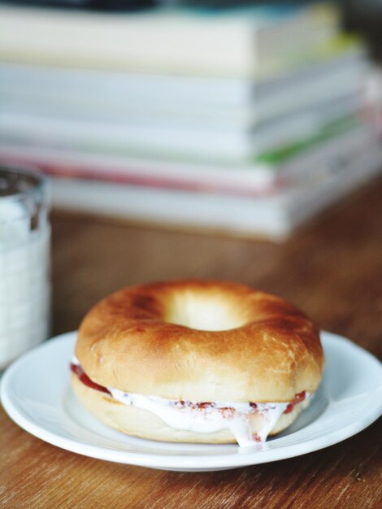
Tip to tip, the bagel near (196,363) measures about 10.3 centimetres.
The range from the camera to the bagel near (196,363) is 49.7 centimetres.
